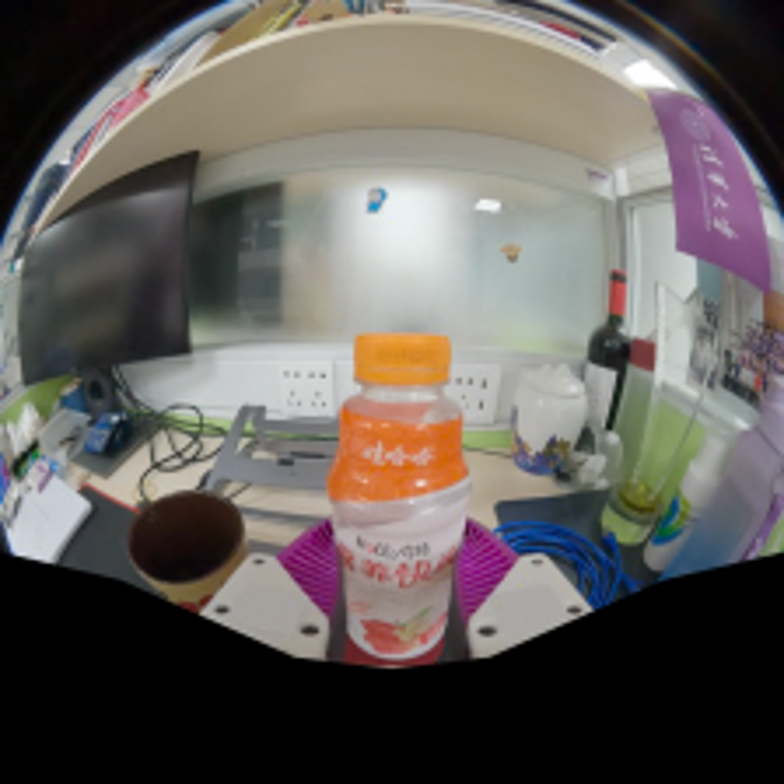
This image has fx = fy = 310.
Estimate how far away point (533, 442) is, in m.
0.353
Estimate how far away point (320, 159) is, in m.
0.331
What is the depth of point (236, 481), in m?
0.304
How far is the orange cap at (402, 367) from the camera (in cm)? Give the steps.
Real size: about 1.6 cm
Endpoints: (402, 334), (402, 386)
Apparent size = 386 - 334 = 52 px
Distance from the camera = focal length * real size / apparent size = 310 * 1.6 / 52 = 9.5 cm
